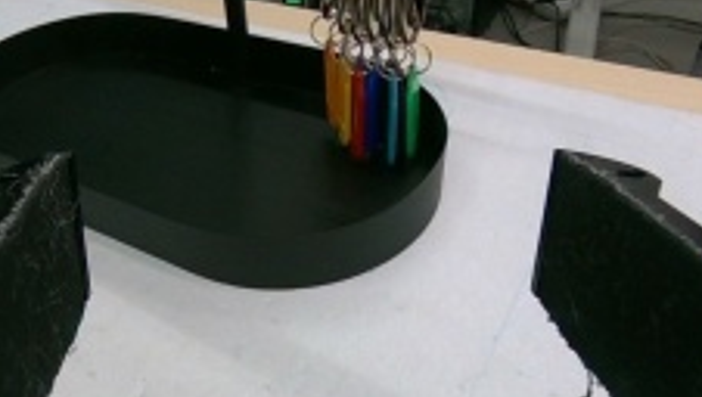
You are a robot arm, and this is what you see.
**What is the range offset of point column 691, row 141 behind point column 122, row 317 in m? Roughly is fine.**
0.09

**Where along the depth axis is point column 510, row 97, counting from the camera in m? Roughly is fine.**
0.40

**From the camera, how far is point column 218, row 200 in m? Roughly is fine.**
0.33

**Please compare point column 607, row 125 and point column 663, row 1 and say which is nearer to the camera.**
point column 607, row 125

